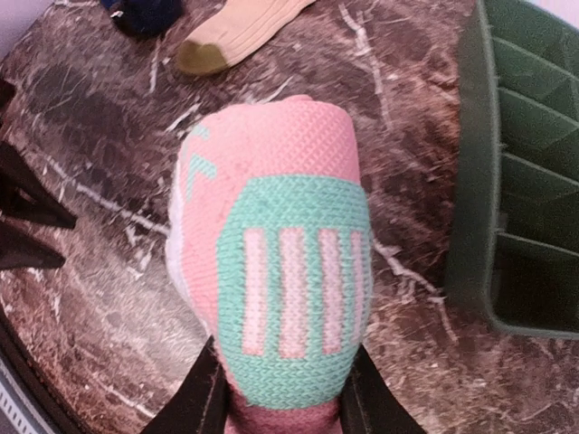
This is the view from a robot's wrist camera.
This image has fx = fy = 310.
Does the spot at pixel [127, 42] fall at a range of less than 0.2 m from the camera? No
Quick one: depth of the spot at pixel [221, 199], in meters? 0.063 m
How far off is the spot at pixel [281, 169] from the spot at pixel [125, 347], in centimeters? 26.9 cm
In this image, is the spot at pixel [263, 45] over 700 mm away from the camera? No
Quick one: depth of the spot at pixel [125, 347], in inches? 9.7 in
